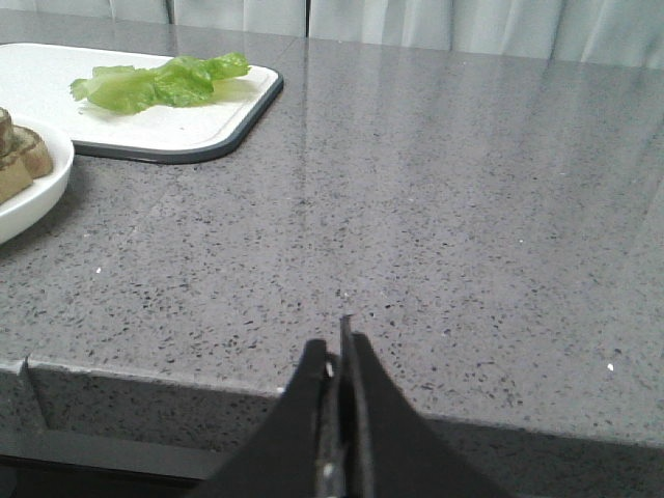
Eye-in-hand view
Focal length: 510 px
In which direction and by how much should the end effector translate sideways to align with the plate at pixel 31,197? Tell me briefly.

Something like 149 mm left.

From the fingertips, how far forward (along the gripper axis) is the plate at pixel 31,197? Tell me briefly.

Estimated 143 mm.

